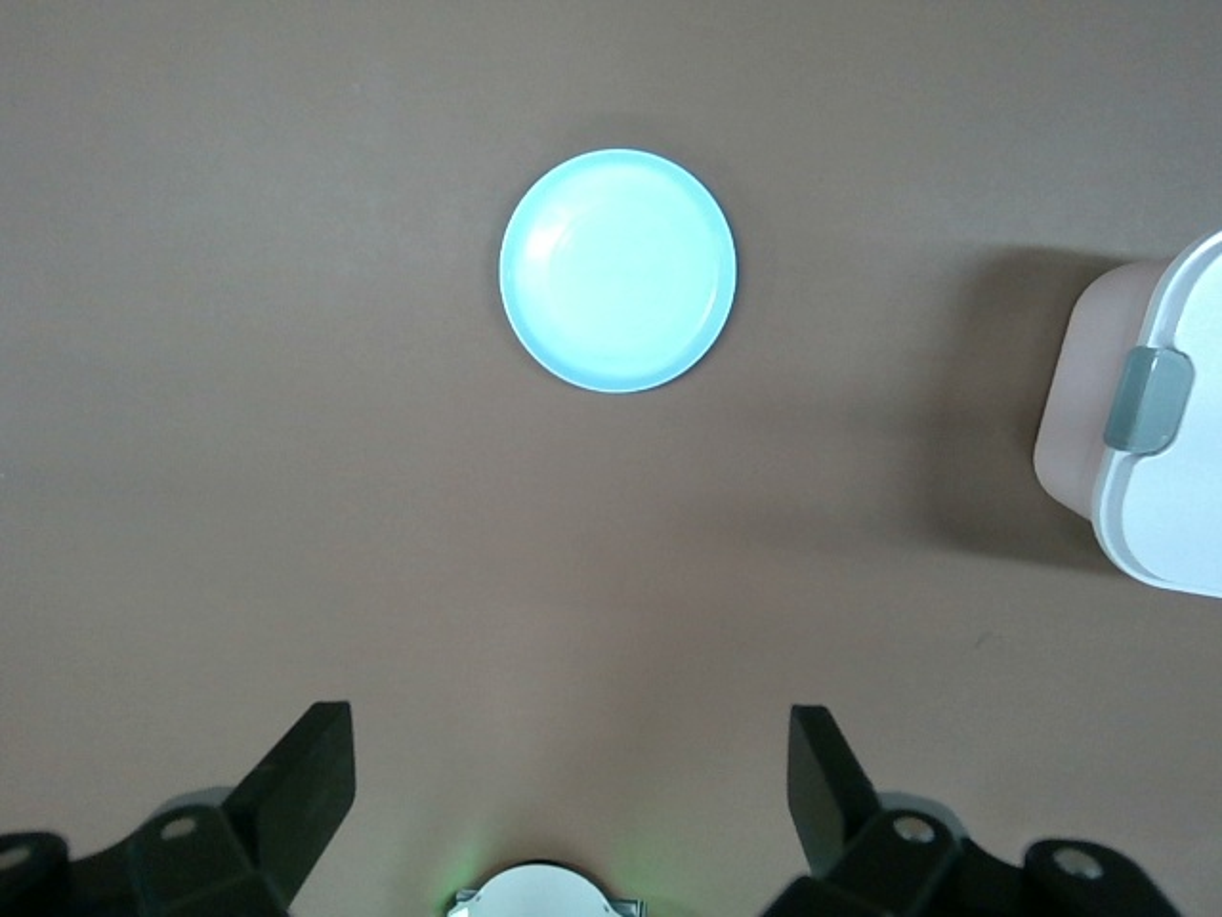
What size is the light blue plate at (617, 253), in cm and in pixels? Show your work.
Physical size ≈ 18.5 cm
Edge pixels: (618, 149), (618, 392)
Size in the image = 392 - 149 = 243 px
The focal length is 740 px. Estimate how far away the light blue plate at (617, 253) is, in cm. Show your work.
Depth = focal length * physical size / size in the image = 740 * 18.5 / 243 = 56.3 cm
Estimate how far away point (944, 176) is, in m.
0.571
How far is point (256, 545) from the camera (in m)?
0.659
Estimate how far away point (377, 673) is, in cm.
68.4
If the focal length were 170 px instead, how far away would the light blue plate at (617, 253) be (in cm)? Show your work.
Depth = focal length * physical size / size in the image = 170 * 18.5 / 243 = 12.9 cm
